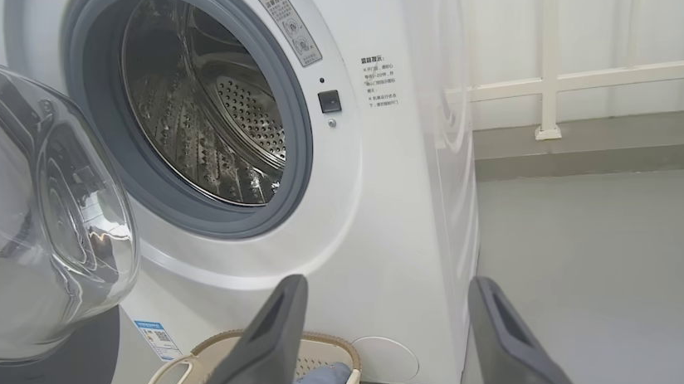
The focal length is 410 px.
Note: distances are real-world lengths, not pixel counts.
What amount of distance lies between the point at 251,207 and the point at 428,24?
1.085 ft

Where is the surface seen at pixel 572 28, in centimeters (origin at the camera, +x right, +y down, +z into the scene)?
(58.4, -41.6, 101.7)

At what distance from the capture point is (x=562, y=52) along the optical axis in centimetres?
105.1

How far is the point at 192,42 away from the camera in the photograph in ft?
2.328

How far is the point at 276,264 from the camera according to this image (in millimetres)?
557

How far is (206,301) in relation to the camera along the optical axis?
2.016 feet

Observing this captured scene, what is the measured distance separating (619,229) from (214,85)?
83.7cm

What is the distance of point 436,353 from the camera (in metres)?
0.508

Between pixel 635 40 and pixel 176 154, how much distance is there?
107.7 centimetres

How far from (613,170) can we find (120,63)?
3.551 feet

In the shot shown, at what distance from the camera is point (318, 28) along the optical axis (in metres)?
0.382

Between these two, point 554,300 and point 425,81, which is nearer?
point 425,81

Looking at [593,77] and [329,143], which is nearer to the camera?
[329,143]

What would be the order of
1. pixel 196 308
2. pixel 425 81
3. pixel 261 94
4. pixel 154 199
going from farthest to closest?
pixel 261 94, pixel 196 308, pixel 154 199, pixel 425 81

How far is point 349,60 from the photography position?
371mm

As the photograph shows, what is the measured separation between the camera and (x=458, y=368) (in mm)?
519

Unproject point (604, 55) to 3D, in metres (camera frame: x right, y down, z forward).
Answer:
(0.675, -0.351, 1.018)

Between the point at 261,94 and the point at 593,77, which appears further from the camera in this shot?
the point at 593,77

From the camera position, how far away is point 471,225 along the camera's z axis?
69.9cm

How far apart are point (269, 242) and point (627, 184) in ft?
2.861

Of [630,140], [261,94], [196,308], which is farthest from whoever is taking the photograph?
[630,140]

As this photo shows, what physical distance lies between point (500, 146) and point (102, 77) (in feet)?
3.158

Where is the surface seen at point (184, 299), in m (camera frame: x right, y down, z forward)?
(-0.241, 0.167, 0.632)
